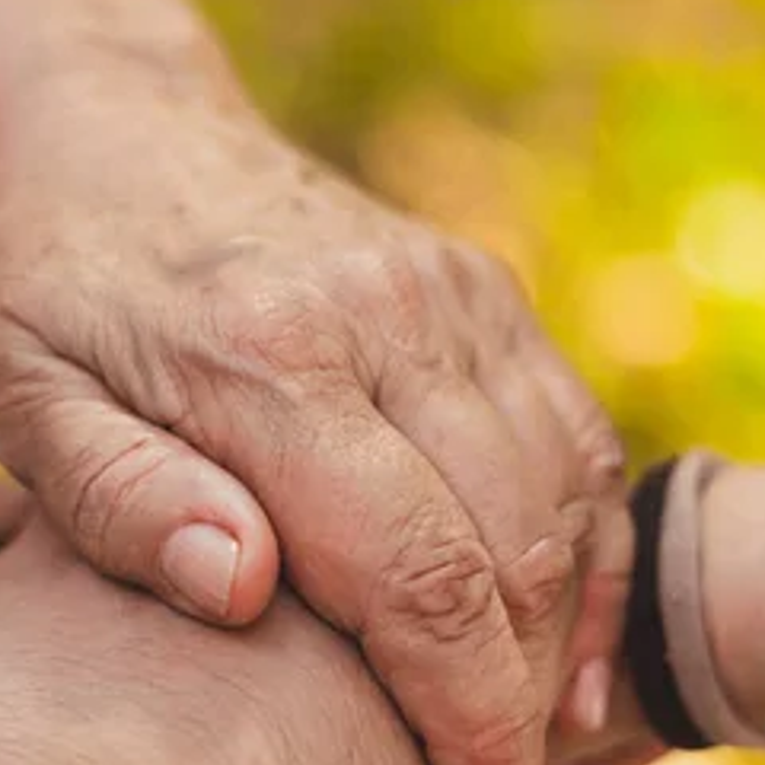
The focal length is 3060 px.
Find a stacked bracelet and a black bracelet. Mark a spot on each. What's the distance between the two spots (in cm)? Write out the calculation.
Stacked bracelet: at (683, 629), depth ≈ 52.9 cm
Black bracelet: at (651, 619), depth ≈ 53.4 cm
Offset across the image ≈ 0.5 cm
Depth offset = 53.4 − 52.9 = 0.5 cm
Total distance = √(offset across the image² + depth offset²) = √(0.5² + 0.5²) = 0.7 cm
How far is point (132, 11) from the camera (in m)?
0.542
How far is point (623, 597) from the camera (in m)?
0.535
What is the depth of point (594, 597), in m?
0.531
